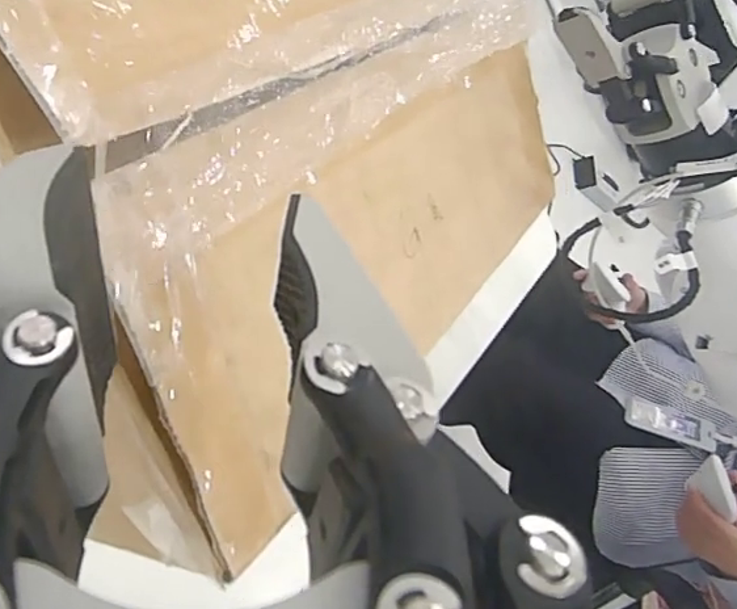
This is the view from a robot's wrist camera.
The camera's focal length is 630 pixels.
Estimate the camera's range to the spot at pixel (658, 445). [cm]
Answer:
100.0 centimeters
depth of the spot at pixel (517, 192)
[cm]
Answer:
35.5 centimeters
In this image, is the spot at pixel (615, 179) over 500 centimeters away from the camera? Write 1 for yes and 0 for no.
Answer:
0
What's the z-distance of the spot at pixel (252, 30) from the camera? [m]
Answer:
0.193 meters
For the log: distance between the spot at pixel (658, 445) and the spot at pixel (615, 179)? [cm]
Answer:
230.6 centimeters
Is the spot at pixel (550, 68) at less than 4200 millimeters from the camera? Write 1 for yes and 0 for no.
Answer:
1
